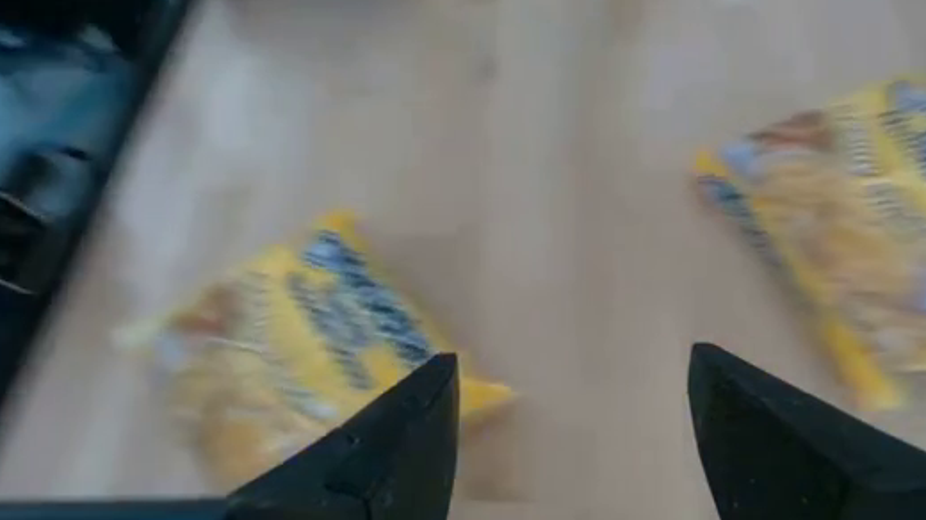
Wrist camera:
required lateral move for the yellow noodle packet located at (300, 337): left
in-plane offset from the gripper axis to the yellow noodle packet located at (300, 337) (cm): left by 9.5, down by 4.6
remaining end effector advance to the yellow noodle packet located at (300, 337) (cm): 11.6
